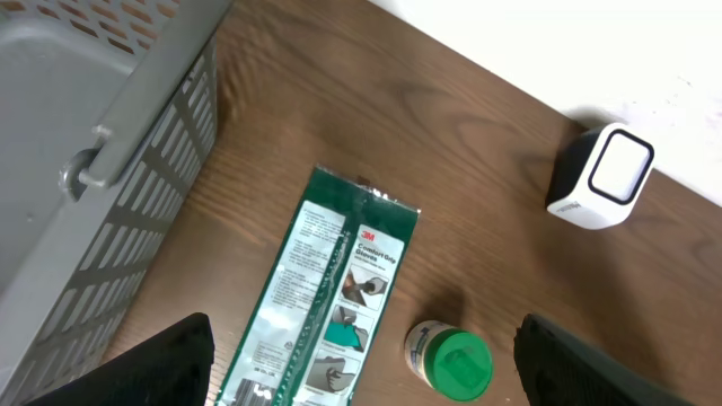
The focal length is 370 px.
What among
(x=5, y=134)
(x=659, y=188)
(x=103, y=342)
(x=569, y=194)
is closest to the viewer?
(x=103, y=342)

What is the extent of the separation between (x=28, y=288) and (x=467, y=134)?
46.6 centimetres

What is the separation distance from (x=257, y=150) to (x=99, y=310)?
9.06 inches

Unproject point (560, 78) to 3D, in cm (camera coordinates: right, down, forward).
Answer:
(26.3, -16.8, 48.7)

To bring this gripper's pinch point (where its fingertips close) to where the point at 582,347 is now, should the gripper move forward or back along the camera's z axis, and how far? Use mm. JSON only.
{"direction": "back", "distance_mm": 23}

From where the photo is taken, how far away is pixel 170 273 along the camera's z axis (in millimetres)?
382

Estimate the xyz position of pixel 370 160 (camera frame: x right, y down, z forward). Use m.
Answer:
(0.009, -0.054, 0.458)

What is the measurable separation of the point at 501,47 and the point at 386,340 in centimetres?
39.9

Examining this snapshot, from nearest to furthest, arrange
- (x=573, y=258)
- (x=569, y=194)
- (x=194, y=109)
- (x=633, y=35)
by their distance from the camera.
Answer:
(x=194, y=109) → (x=633, y=35) → (x=569, y=194) → (x=573, y=258)

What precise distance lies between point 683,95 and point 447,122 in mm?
278

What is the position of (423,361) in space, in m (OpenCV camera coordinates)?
(0.060, 0.159, 0.368)

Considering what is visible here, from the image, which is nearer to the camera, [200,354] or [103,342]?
[200,354]

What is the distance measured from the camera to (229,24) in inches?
17.34

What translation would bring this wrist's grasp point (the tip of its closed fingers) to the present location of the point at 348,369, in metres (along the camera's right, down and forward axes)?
(-0.016, 0.146, 0.302)

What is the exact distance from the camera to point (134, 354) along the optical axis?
0.069 meters

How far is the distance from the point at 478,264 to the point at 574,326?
16.5cm

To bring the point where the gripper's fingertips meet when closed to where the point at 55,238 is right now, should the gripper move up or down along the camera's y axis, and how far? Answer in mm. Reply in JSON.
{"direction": "up", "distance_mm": 20}

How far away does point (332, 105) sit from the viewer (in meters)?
0.457

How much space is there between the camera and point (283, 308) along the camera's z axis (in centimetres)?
39.5

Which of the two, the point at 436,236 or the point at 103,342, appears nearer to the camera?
the point at 103,342

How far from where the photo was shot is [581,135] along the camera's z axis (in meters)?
0.498

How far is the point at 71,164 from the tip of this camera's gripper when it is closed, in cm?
12.1

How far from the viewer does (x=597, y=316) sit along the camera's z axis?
0.505 meters

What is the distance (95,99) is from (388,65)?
336 millimetres

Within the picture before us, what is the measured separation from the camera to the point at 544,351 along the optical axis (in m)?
0.081

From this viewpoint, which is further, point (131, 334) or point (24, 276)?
point (131, 334)

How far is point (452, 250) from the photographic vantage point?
18.38 inches
